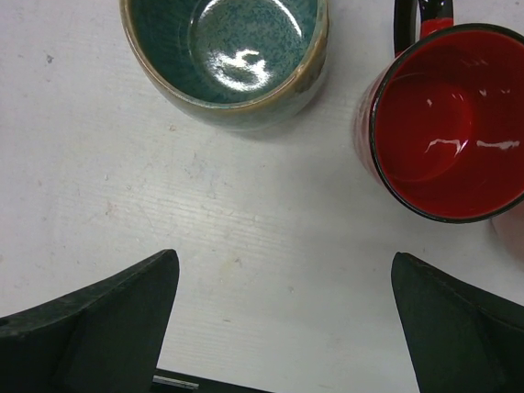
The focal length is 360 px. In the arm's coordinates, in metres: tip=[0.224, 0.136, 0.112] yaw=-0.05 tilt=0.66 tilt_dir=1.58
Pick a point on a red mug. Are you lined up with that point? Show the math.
Red mug: at (460, 126)
Where the gripper would land if lowered vertically: (293, 205)
Offset right in the picture ≈ 0.109 m
Offset up in the picture ≈ 0.057 m
Picture right, in the arm's axes = (cos(yaw), sin(yaw)) = (cos(-0.05), sin(-0.05)) = (0.999, -0.050)
Picture up, in the arm's axes = (-sin(yaw), cos(yaw)) = (0.050, 0.999)
Move = offset right * picture right + offset up * picture up = 0.109 * (0.999, -0.050) + 0.057 * (0.050, 0.999) = (0.112, 0.051) m
Target = tip + move = (0.224, 0.136) + (0.112, 0.051) = (0.336, 0.187) m
Distance to move = sqrt(0.112^2 + 0.051^2) = 0.123 m
Lined up (within 0.02 m)? 0.123 >= 0.02, so no
